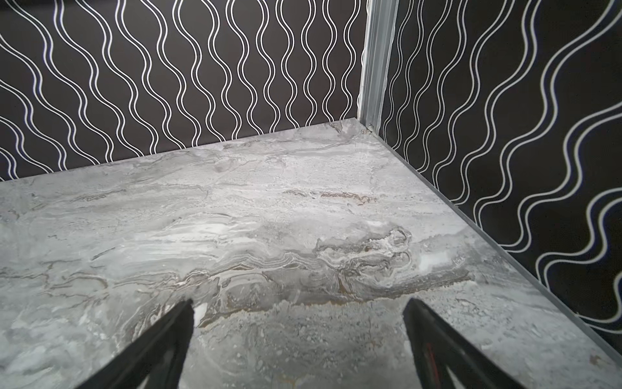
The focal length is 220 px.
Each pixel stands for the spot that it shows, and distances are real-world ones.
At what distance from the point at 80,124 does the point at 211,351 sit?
0.457 meters

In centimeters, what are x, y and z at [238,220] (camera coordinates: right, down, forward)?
(-7.6, 3.7, 26.9)

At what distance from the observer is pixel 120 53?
0.352 meters

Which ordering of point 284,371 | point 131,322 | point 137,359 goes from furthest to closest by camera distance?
point 131,322
point 284,371
point 137,359

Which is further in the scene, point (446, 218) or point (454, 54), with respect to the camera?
point (454, 54)

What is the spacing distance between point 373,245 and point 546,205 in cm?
17.0

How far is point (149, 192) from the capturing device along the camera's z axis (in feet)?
1.062

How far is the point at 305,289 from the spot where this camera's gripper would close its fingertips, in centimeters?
11.2

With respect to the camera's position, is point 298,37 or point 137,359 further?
point 298,37

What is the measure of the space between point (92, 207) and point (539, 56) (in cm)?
54.3

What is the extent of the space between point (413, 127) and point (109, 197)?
497 mm

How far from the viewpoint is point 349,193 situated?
0.293m

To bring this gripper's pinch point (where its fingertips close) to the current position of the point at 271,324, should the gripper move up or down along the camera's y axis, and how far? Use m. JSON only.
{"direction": "down", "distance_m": 0.055}

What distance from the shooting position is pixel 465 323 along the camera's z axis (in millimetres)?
171

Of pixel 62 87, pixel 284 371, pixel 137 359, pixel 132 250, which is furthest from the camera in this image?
pixel 62 87

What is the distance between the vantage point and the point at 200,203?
29.8 centimetres

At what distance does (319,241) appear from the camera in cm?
23.8

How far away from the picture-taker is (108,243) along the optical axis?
25.6 cm

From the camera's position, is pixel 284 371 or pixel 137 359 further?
pixel 284 371

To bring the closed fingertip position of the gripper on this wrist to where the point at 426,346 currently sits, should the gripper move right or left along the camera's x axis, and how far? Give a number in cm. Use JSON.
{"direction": "right", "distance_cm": 4.9}

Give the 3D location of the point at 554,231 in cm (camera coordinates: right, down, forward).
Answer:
(24.7, 3.9, 21.0)

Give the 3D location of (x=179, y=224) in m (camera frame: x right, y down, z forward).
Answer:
(-0.149, 0.042, 0.271)

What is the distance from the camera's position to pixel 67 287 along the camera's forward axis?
0.712 ft

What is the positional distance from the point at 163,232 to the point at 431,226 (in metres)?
0.314

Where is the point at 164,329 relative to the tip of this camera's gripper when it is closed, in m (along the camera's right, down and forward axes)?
(-0.046, -0.004, -0.019)

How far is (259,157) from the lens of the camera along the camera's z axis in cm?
37.6

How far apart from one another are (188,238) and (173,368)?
192 mm
